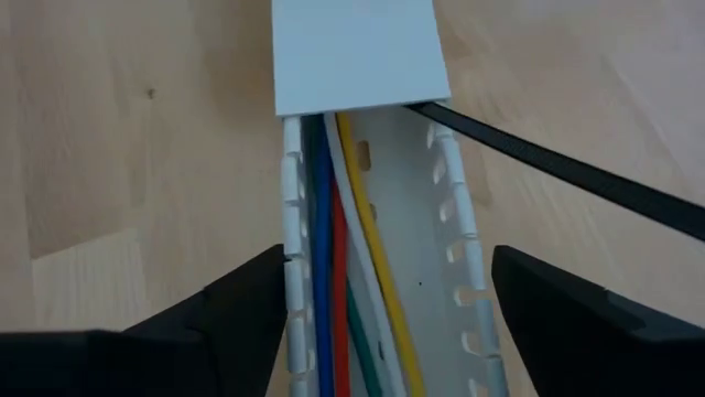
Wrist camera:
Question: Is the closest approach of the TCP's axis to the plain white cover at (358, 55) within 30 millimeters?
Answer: Nope

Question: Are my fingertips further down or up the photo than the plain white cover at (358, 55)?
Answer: The fingertips are further down in the photo.

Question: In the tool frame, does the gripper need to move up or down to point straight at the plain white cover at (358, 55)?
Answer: It's up.

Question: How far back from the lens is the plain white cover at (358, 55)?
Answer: Roughly 109 millimeters from the viewpoint.

